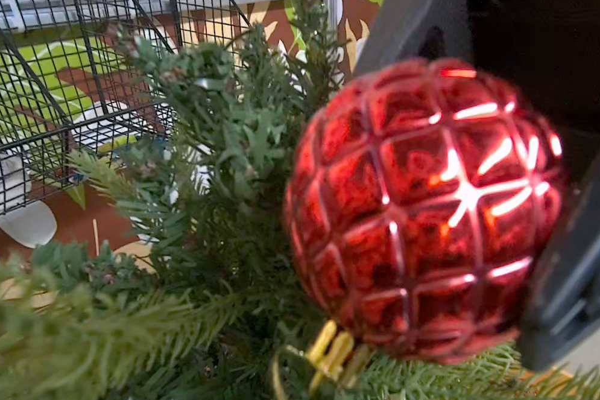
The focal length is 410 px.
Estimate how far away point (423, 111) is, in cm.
6.1
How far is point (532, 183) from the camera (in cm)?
6.0
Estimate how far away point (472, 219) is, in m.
0.06
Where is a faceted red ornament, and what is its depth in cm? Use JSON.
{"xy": [424, 195], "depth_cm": 5.9}
